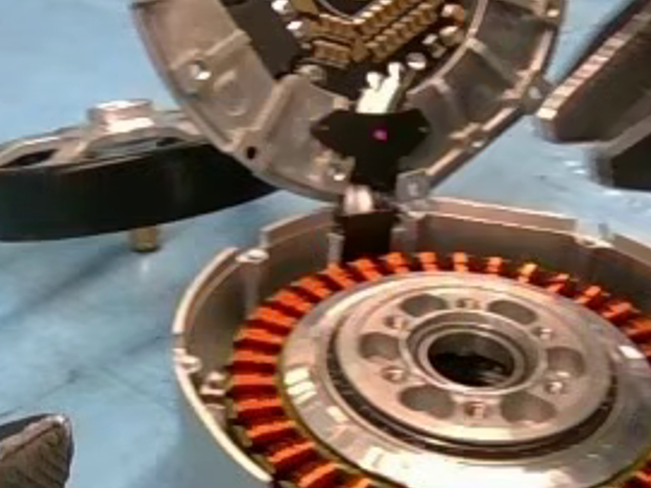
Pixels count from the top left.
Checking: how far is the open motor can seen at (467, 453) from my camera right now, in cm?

It's about 13.1 cm away.

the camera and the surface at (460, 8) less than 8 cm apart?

No.

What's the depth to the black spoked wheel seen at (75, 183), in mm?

Roughly 188 mm from the viewpoint.

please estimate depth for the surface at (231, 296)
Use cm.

It's roughly 16.4 cm from the lens.

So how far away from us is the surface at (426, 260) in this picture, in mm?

179 mm.

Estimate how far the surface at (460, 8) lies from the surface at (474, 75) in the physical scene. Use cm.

Around 1.3 cm, point to point.

